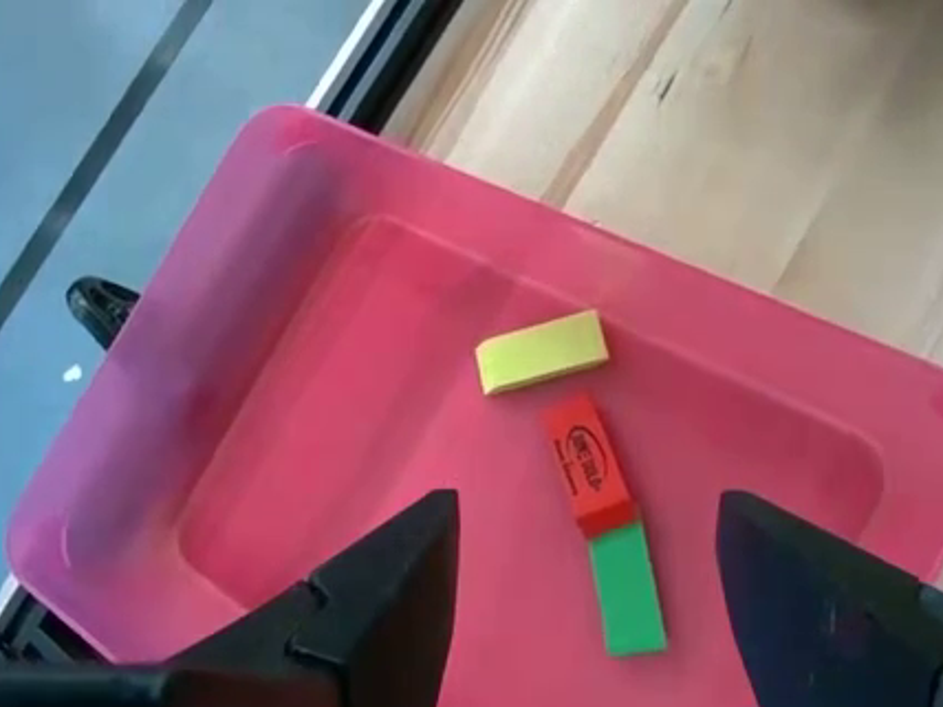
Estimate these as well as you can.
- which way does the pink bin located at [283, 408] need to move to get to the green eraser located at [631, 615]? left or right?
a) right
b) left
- a)
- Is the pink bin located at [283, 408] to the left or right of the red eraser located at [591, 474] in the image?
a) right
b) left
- b)
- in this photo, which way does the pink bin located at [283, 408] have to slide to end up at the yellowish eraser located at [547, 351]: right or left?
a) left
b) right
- b)
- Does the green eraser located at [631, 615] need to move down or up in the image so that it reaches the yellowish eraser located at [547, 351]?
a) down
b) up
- b)
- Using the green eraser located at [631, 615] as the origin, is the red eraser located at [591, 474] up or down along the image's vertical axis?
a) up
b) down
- a)
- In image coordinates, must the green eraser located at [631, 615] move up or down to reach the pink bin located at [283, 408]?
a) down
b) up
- b)
